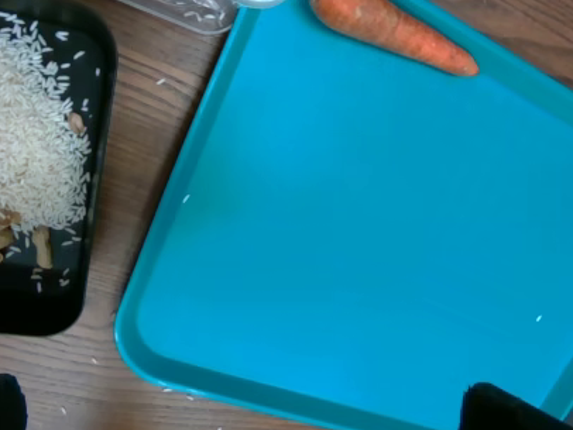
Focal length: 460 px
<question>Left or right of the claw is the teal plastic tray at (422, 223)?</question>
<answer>Right!</answer>
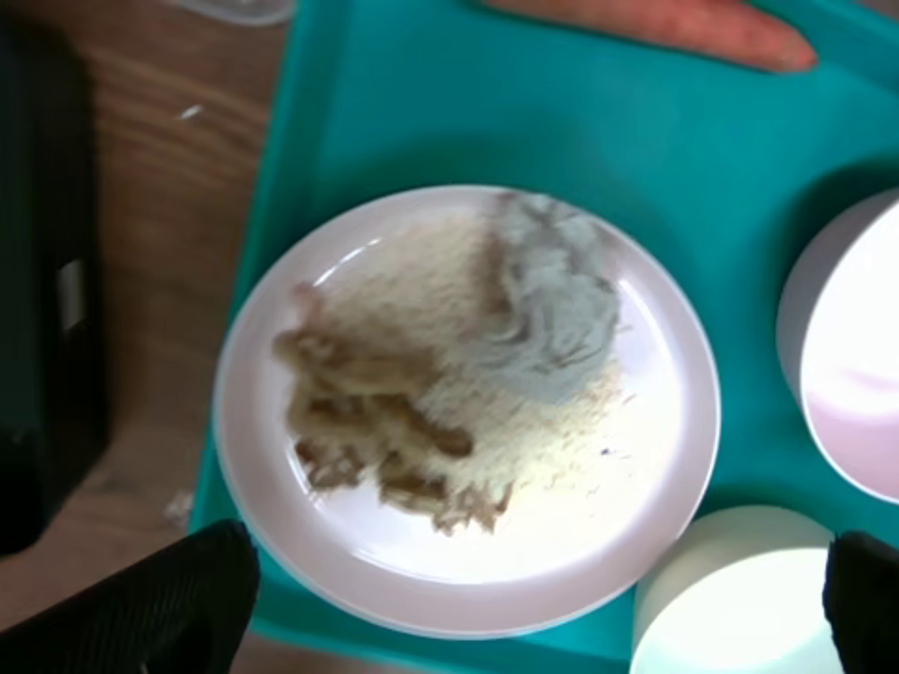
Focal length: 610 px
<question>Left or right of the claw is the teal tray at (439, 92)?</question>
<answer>Left!</answer>
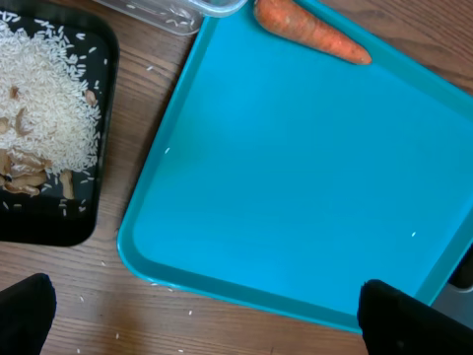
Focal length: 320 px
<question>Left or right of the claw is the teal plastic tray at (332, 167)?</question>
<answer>Right!</answer>
